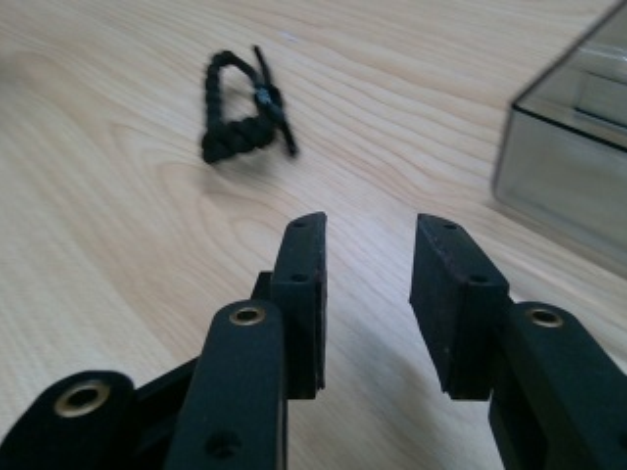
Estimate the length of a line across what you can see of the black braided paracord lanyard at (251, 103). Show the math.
True size ≈ 3.4 cm
Edge pixels: (207, 108), (281, 100)
Size in the image = √((281 − 207)² + (108 − 100)²) = 74 px
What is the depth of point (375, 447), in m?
0.107
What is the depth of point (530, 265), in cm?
13.6
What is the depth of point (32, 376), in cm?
12.7
